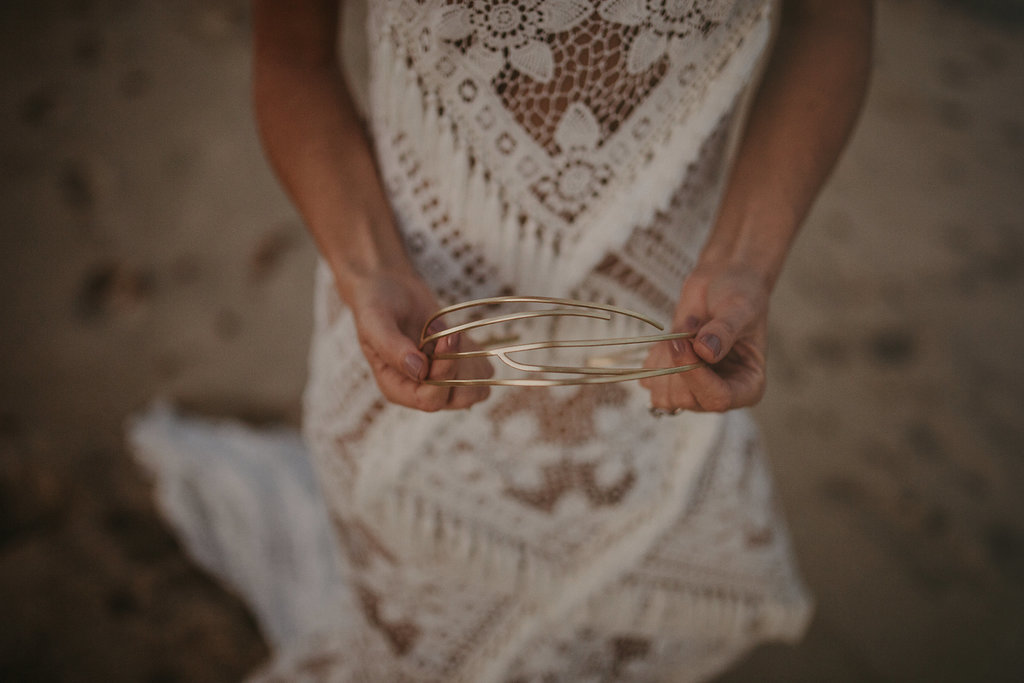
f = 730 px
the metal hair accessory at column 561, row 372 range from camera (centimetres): 39.9
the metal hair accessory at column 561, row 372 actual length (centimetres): 16.0
